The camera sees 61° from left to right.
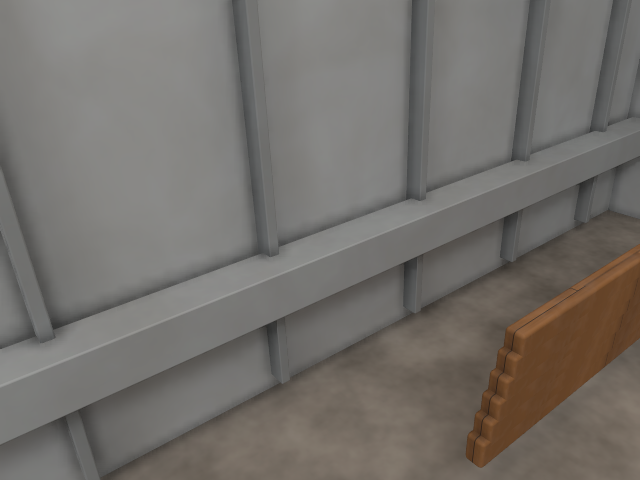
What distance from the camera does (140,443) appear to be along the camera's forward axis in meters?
1.434

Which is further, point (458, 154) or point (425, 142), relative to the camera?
point (458, 154)

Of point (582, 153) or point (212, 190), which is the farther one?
point (582, 153)

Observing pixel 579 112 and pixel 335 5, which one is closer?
pixel 335 5

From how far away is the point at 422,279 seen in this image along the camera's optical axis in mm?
1967

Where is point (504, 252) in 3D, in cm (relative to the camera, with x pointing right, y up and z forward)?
(75.9, -5.1, 222.0)

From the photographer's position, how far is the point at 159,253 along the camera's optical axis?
1284 mm

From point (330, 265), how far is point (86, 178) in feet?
2.075

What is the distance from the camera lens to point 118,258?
4.018 ft

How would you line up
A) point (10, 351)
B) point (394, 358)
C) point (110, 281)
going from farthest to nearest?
1. point (394, 358)
2. point (110, 281)
3. point (10, 351)

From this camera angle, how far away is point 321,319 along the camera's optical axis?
1.707 m

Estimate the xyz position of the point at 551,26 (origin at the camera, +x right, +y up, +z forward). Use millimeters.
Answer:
(831, 766, 1937)

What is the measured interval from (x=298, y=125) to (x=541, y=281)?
129.3 centimetres

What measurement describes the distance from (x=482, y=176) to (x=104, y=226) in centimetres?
127.7

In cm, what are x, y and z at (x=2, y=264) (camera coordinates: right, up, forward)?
(-63.5, -4.9, 107.9)

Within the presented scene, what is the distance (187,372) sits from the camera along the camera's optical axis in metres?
1.452

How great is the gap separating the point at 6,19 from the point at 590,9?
198.8 cm

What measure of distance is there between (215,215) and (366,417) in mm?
719

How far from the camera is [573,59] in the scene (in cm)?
209.5

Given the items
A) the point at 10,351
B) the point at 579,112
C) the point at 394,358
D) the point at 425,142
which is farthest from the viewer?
the point at 579,112

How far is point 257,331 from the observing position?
155.7 cm

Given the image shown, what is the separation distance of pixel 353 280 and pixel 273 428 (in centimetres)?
47.5

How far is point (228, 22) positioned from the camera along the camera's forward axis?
1.199 m
